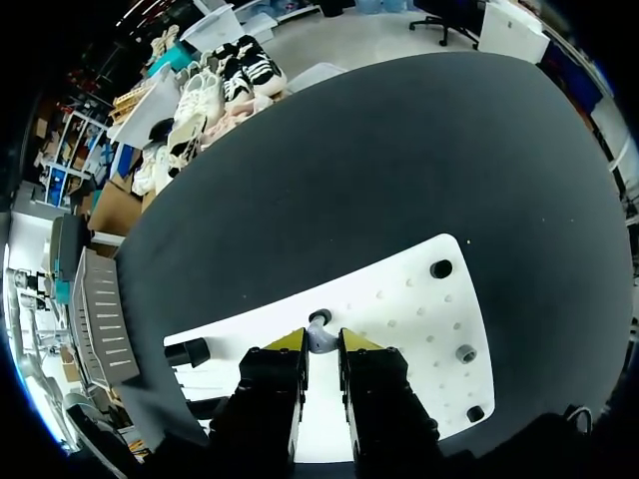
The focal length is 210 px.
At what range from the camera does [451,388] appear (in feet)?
0.338

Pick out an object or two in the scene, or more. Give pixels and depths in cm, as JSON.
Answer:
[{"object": "earbud", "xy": [320, 328], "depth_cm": 10.1}]

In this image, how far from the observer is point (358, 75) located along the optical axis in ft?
0.519

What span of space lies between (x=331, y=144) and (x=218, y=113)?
61.3 centimetres

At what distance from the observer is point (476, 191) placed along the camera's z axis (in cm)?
12.2

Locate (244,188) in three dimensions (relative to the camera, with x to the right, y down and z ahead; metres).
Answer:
(-0.071, -0.056, 0.172)

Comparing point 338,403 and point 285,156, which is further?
point 285,156

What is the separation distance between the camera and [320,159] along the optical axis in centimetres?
15.6

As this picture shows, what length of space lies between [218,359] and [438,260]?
19.2 cm

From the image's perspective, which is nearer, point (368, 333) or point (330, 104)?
point (368, 333)

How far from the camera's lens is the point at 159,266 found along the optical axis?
0.198 m

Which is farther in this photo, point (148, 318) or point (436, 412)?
point (148, 318)

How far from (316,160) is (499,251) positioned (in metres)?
0.157

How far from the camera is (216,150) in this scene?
19.2 cm

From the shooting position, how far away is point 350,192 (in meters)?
0.146

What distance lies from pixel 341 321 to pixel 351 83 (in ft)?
0.703

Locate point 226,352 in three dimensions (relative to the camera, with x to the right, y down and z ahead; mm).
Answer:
(-83, 87, 150)

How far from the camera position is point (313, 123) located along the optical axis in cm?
16.2
